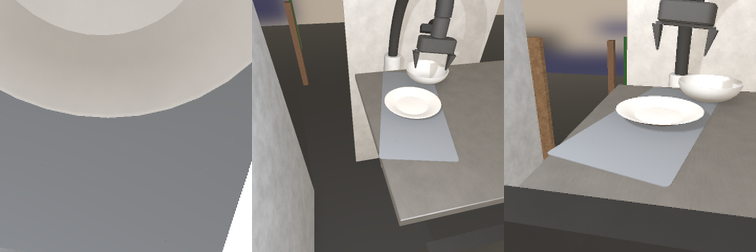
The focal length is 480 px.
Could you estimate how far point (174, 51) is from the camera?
about 258 millimeters

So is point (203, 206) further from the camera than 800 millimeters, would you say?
no

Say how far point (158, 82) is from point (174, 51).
about 19 millimeters

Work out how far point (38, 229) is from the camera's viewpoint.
about 377 millimeters

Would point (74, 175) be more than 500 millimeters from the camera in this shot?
no

